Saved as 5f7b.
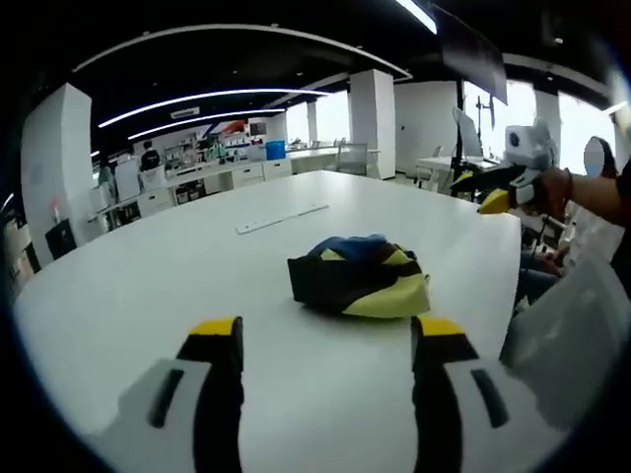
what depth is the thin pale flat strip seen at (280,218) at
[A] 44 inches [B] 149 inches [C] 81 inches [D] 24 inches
[D] 24 inches
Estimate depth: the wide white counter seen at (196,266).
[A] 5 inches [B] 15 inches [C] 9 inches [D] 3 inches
[B] 15 inches
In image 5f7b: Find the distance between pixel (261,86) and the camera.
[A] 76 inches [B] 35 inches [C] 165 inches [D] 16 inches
[C] 165 inches
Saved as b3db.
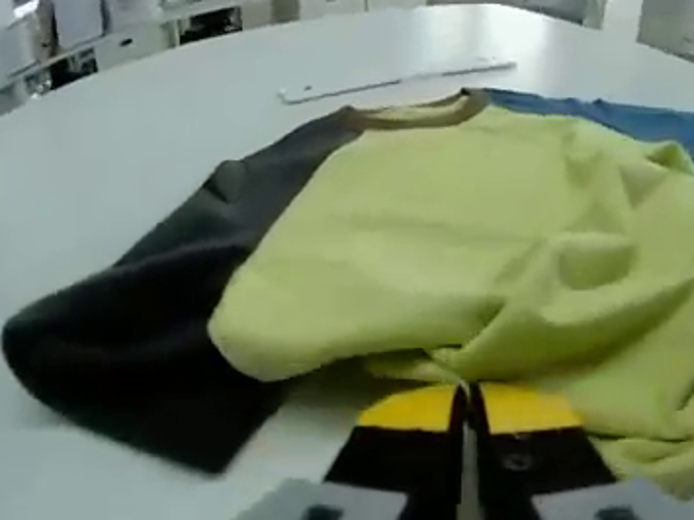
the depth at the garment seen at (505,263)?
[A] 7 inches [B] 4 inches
[A] 7 inches
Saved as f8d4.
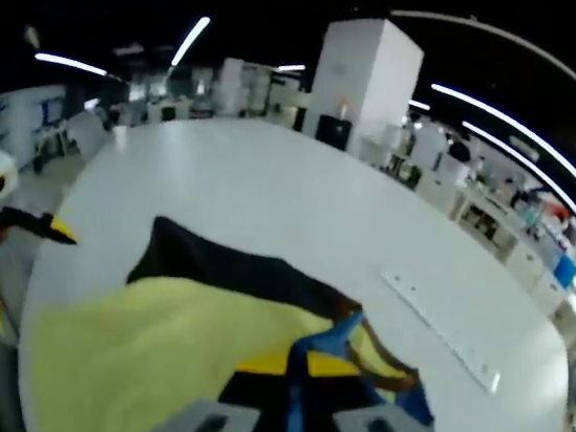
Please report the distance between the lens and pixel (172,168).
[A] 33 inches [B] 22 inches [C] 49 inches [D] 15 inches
[B] 22 inches
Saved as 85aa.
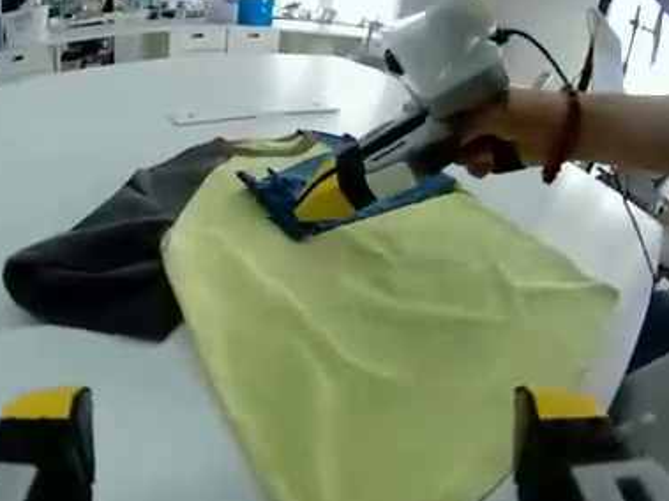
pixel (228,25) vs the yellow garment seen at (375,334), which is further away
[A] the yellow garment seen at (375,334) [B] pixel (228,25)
[B] pixel (228,25)
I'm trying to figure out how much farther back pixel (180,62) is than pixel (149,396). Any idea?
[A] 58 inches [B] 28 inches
[B] 28 inches
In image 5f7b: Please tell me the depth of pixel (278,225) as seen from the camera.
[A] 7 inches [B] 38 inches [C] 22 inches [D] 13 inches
[C] 22 inches
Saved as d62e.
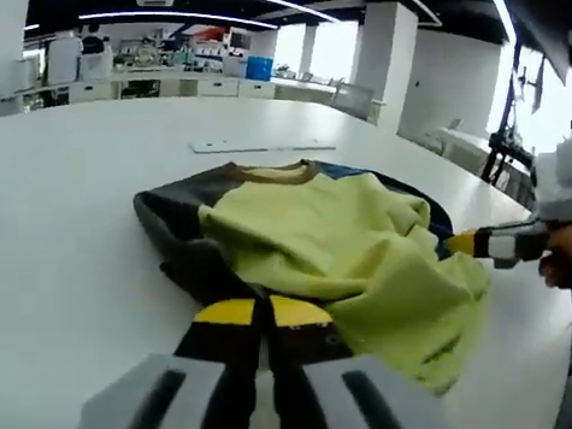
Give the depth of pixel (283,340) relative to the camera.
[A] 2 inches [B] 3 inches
[B] 3 inches
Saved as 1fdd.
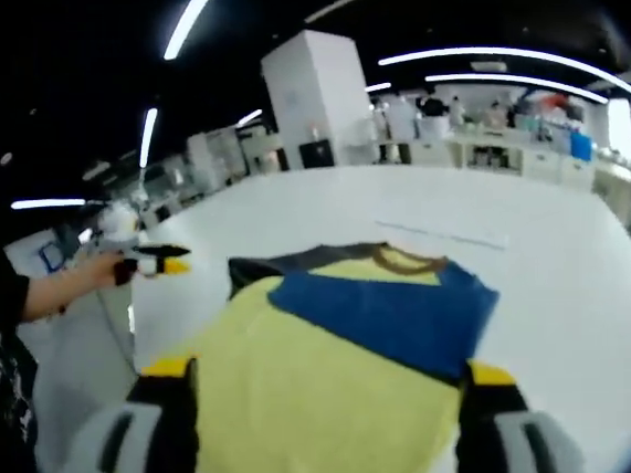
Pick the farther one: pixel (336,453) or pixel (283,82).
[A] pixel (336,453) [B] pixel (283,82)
[B] pixel (283,82)
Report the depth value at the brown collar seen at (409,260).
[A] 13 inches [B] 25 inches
[A] 13 inches
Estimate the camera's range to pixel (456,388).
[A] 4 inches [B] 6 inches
[B] 6 inches
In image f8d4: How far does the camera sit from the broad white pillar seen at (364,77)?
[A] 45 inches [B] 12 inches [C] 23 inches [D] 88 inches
[D] 88 inches
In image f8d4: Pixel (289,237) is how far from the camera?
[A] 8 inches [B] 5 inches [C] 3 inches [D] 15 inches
[D] 15 inches
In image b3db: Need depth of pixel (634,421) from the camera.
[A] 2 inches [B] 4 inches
[B] 4 inches
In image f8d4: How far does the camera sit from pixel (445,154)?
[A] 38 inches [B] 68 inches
[B] 68 inches
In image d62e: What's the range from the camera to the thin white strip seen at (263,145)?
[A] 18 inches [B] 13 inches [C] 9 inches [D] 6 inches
[A] 18 inches
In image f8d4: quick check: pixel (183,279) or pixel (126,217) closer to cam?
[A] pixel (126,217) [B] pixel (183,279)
[B] pixel (183,279)
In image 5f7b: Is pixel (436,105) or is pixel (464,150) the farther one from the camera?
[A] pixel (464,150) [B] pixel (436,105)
[B] pixel (436,105)
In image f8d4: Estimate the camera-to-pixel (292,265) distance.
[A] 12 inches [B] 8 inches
[A] 12 inches
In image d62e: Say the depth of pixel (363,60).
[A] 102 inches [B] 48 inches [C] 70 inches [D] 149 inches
[D] 149 inches
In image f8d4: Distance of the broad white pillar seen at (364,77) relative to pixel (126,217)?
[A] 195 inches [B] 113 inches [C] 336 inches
[B] 113 inches
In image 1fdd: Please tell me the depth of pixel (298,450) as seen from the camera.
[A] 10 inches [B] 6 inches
[B] 6 inches
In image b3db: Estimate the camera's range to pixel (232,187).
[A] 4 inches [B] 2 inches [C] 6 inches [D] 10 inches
[D] 10 inches
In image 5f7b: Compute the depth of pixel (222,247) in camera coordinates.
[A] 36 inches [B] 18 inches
[B] 18 inches
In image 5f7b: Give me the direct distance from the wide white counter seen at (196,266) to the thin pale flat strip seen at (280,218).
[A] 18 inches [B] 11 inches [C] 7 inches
[B] 11 inches
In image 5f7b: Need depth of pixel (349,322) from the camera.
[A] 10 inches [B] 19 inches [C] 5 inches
[A] 10 inches
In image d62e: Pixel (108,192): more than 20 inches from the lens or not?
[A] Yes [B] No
[B] No
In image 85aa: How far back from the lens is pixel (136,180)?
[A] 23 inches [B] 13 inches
[B] 13 inches
